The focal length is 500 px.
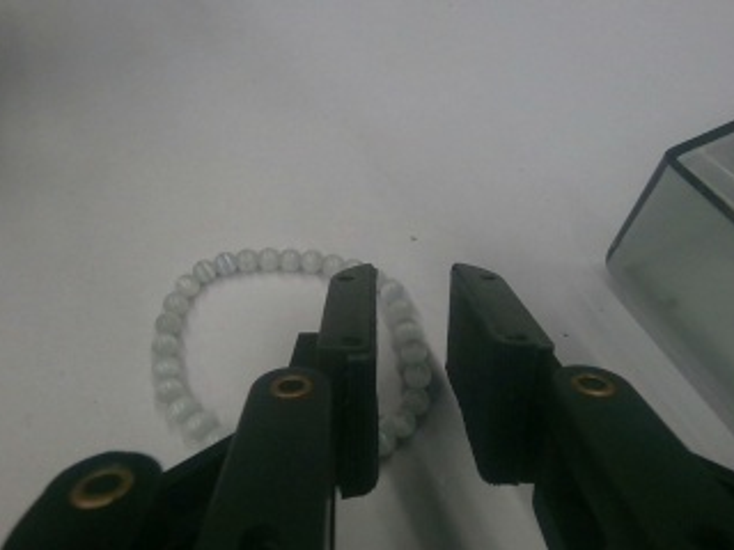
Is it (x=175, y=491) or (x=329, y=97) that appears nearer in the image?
(x=175, y=491)

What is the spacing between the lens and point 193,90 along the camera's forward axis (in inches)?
6.82

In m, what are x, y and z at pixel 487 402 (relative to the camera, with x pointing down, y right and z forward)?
(0.019, 0.018, 0.076)

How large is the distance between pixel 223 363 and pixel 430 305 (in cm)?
5.3

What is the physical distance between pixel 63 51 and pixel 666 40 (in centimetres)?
22.4

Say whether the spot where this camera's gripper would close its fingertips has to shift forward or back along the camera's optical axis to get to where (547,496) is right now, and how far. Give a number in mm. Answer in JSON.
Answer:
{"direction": "back", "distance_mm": 42}

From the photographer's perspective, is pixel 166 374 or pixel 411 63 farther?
pixel 411 63

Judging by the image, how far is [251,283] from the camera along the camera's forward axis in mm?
132

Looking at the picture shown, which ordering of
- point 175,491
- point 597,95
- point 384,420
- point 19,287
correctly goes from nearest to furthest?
point 175,491 → point 384,420 → point 19,287 → point 597,95

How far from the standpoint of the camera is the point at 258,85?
17.3 centimetres

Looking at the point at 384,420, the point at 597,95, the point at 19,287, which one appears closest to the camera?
the point at 384,420

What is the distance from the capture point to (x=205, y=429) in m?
0.111

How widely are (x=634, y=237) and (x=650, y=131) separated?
0.220 feet

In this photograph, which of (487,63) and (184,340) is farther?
(487,63)

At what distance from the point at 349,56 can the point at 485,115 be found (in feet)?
0.182

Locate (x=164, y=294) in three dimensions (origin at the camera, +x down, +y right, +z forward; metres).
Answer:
(0.005, -0.054, 0.131)

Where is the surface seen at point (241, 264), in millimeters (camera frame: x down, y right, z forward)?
(-3, -33, 133)

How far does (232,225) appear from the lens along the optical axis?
0.466 ft

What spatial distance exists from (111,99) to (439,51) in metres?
0.117

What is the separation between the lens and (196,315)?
12.8 cm

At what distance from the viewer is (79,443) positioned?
0.112 meters

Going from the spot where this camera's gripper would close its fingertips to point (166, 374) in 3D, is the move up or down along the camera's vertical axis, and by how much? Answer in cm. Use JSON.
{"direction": "down", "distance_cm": 1.8}

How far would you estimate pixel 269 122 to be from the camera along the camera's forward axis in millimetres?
164

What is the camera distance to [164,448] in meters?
0.110

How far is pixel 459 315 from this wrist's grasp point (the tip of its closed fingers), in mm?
24

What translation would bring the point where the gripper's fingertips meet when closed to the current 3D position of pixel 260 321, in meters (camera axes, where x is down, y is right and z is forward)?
(0.005, -0.034, 0.013)

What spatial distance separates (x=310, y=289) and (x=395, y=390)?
0.114 feet
